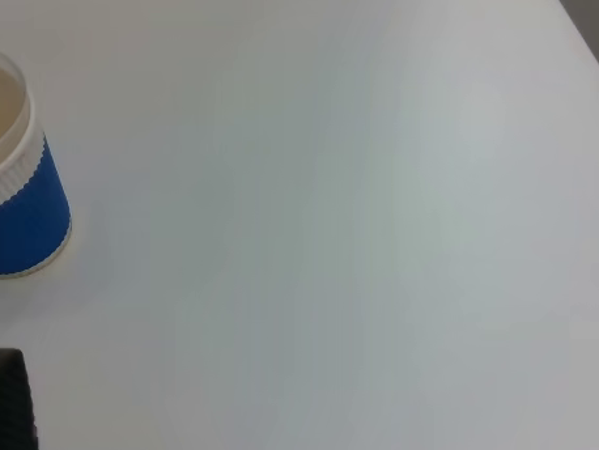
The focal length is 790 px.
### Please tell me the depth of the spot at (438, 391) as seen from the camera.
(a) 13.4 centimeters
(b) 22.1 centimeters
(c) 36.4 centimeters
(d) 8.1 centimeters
(c)

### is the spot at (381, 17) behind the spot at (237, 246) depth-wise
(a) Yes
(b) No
(a)

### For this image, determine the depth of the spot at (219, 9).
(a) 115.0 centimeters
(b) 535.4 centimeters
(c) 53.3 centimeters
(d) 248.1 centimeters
(c)

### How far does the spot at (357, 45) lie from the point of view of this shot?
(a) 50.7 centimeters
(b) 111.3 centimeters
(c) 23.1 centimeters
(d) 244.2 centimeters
(a)

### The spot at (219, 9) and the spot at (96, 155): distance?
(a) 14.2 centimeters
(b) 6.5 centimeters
(a)

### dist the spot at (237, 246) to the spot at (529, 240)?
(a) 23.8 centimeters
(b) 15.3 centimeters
(b)

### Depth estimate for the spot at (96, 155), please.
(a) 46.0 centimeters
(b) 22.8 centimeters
(a)

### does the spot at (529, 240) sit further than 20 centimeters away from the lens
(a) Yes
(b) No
(a)

